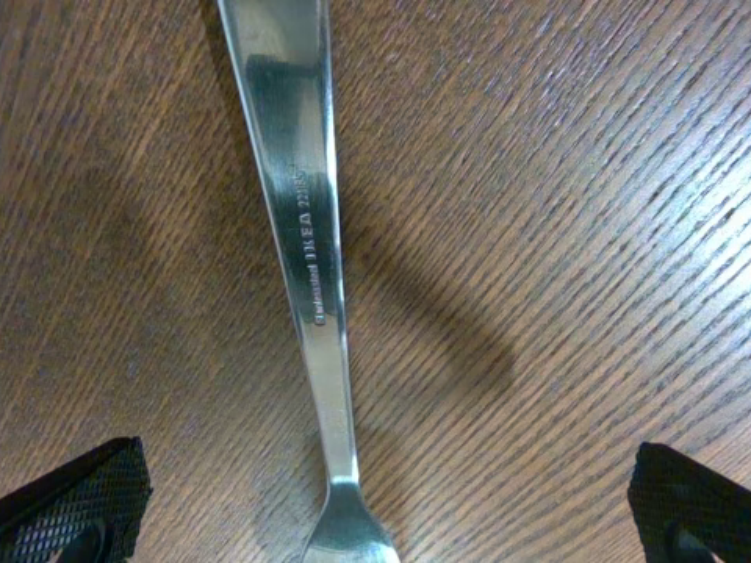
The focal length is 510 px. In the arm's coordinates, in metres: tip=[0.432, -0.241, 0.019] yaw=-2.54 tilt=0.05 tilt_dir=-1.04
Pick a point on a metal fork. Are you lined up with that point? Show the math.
Metal fork: at (276, 28)
Where the gripper would land: (384, 388)
Gap right in the picture ≈ -0.020 m
Gap up in the picture ≈ 0.075 m
Picture right, in the arm's axes = (cos(yaw), sin(yaw)) = (cos(-2.54), sin(-2.54)) = (-0.824, -0.566)
Picture up, in the arm's axes = (-sin(yaw), cos(yaw)) = (0.566, -0.824)
Move = gap right × picture right + gap up × picture up = -0.020 × (-0.824, -0.566) + 0.075 × (0.566, -0.824) = (0.059, -0.050) m
Target = tip + move = (0.432, -0.241) + (0.059, -0.050) = (0.491, -0.291) m
Distance to move = √(0.059² + (-0.050)²) = 0.077 m
Lined up (within 0.02 m)? 0.077 ≥ 0.02, so no
